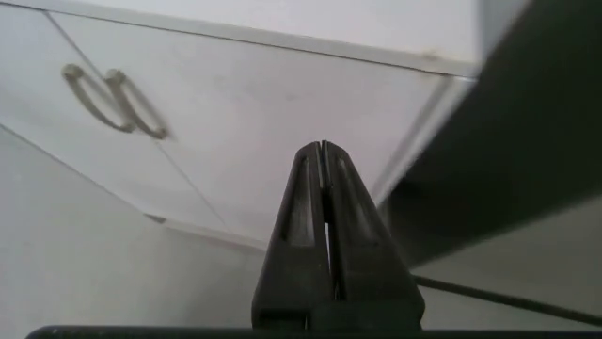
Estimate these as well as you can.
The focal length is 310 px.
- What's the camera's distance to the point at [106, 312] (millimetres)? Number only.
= 869
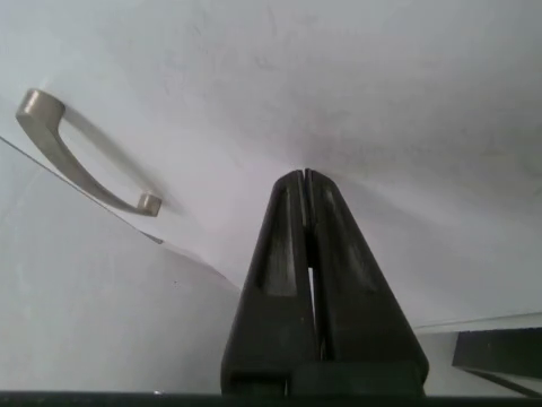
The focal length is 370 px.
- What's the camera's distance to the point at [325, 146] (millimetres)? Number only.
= 156
